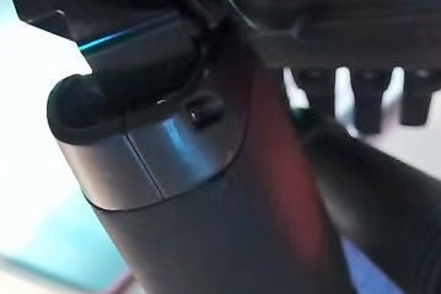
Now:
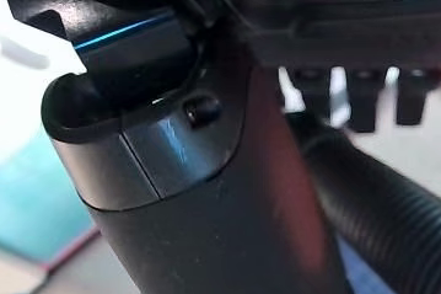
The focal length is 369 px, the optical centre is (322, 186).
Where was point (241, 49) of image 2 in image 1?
on the gripper
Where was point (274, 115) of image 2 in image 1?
on the gripper
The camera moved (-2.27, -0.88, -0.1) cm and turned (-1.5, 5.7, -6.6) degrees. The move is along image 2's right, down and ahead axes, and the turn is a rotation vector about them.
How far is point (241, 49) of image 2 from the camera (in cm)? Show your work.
Same point in image 1: it moves with the camera, so can't triangulate
Estimated depth ~ 6.2 cm
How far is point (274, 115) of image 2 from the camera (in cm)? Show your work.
Same point in image 1: it moves with the camera, so can't triangulate
Estimated depth ~ 6.5 cm
